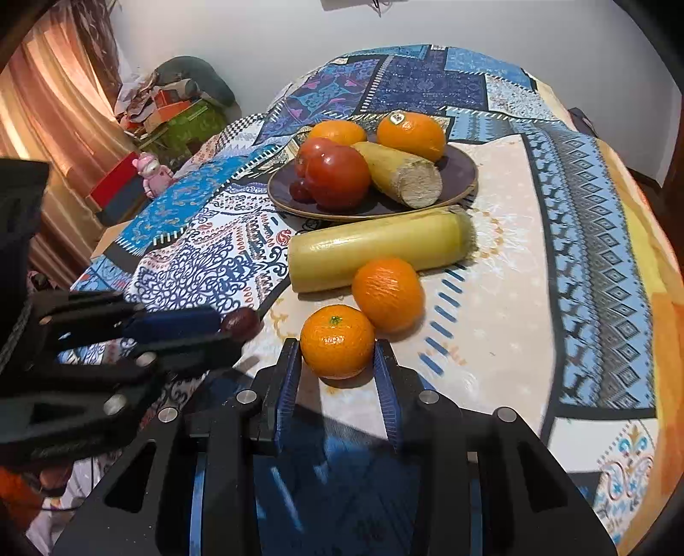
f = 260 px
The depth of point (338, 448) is 10.0 centimeters.
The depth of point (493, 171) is 19.2 centimeters.
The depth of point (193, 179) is 36.9 centimeters.
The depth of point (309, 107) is 43.4 centimeters.
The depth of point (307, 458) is 9.8 centimeters.
